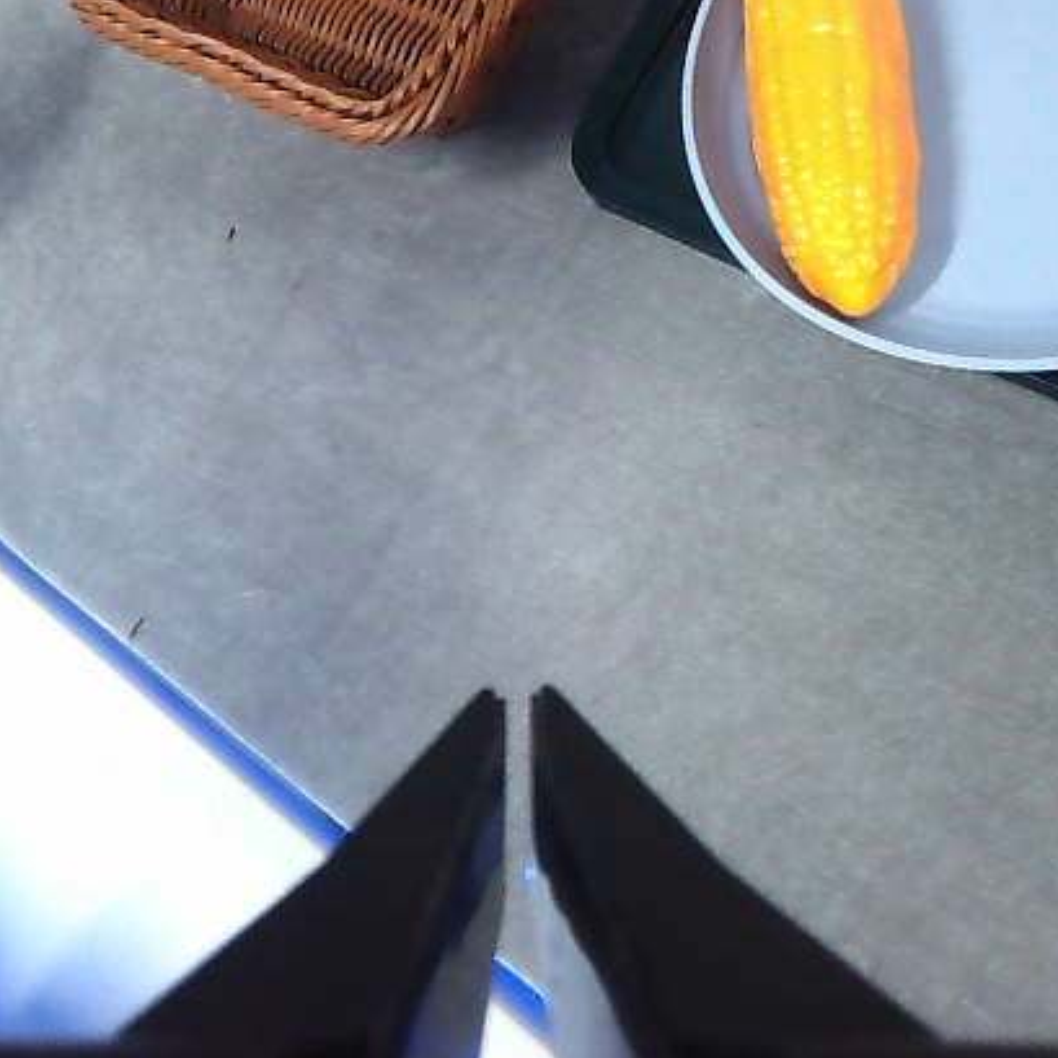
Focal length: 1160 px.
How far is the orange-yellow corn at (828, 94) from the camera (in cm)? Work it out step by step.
True size ≈ 4.4 cm
Edges: (752, 102), (909, 86)
Size in pixels = √((909 − 752)² + (102 − 86)²) = 158 px
Distance from the camera = focal length × true size / size in pixels = 1160 × 4.4 / 158 = 32.3 cm
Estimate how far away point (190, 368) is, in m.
0.45
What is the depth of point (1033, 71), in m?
0.35
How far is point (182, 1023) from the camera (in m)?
0.07
